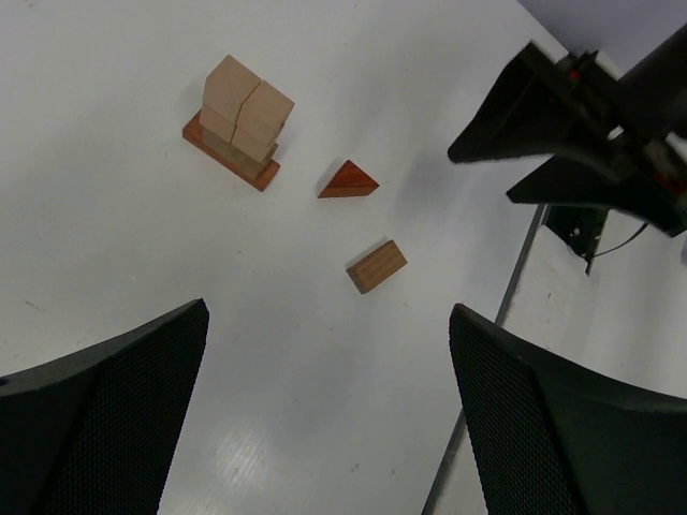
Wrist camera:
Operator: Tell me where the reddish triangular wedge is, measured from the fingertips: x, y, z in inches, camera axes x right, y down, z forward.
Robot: (0.5, -3.8, 10.6)
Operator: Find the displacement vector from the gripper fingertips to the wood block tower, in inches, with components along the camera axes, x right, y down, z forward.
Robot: (-2.9, -5.0, 6.8)
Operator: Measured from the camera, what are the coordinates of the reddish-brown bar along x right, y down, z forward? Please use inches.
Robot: (-2.7, -3.1, 15.8)
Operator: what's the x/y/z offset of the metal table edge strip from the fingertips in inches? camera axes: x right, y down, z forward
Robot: (8.1, 1.2, 14.1)
